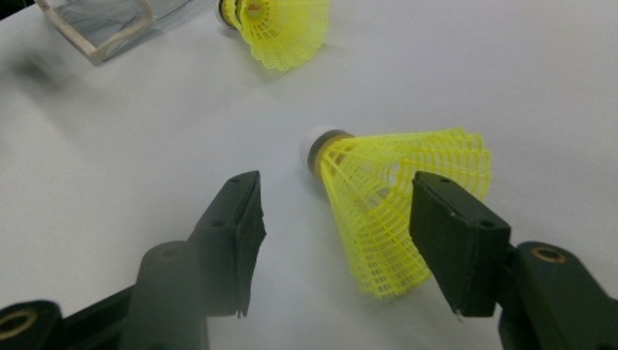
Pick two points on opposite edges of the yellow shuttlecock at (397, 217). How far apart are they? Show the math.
True span ≈ 6.3 cm
Edge pixels: (396, 135), (398, 294)
Apparent span = √((398 − 396)² + (294 − 135)²) = 159 px
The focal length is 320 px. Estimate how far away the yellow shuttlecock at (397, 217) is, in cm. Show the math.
Distance from the camera = focal length × true span ÷ apparent span = 320 × 6.3 ÷ 159 = 12.7 cm
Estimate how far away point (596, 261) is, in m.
0.119
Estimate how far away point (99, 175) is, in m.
0.204
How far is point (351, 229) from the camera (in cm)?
14.1
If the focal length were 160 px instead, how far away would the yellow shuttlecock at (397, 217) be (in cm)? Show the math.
Distance from the camera = focal length × true span ÷ apparent span = 160 × 6.3 ÷ 159 = 6.3 cm
